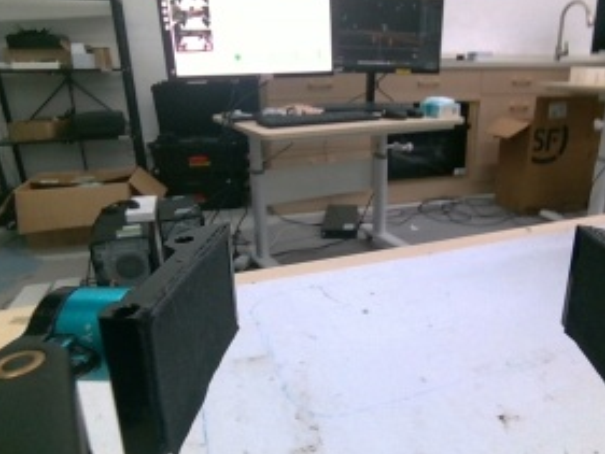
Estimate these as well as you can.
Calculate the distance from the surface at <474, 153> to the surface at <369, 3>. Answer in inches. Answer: 54.6 inches
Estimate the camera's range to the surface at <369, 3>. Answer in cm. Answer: 181.5 centimeters
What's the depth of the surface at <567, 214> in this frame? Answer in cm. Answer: 249.9 centimeters
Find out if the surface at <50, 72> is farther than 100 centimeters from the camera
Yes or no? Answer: Yes
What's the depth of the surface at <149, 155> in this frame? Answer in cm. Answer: 301.4 centimeters
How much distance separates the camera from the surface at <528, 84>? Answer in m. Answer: 2.752 meters
